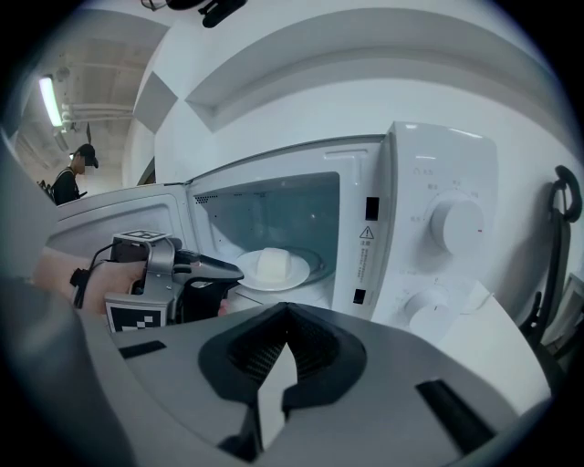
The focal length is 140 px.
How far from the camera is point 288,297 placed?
0.21 m

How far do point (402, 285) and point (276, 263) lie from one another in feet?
0.64

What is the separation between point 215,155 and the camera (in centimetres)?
56.1

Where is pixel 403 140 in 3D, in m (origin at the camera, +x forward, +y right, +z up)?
(0.067, 0.076, 0.063)

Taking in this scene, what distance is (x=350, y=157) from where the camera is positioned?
0.11 m

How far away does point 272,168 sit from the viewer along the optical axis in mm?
148

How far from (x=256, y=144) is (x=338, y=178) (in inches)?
18.14

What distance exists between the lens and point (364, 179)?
0.365 feet

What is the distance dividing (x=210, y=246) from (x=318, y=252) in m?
0.27

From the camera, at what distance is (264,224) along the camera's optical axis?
18.56 inches

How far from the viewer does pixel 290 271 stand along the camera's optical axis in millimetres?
250

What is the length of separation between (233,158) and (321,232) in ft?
1.57

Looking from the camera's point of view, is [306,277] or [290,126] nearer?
[306,277]

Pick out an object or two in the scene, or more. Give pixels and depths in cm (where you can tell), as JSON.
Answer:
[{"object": "microwave", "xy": [439, 181]}, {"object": "plate", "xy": [298, 271], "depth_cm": 25.1}, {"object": "food", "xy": [271, 261], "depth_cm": 24.5}]

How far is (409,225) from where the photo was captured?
0.08 meters

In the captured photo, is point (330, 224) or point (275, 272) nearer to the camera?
point (275, 272)

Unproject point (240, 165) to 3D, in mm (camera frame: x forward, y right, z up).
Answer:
(167, -68, 90)
